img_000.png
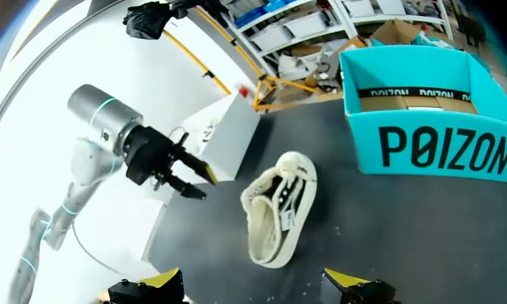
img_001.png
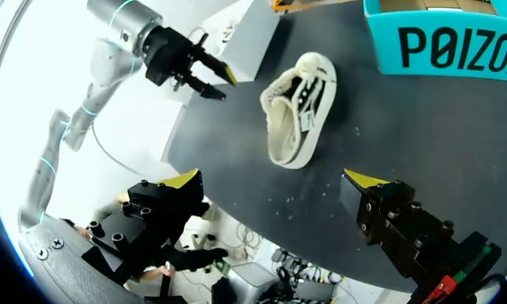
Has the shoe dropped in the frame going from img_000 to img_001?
No.
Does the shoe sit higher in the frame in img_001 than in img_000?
Yes.
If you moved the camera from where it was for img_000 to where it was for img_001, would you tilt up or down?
Down.
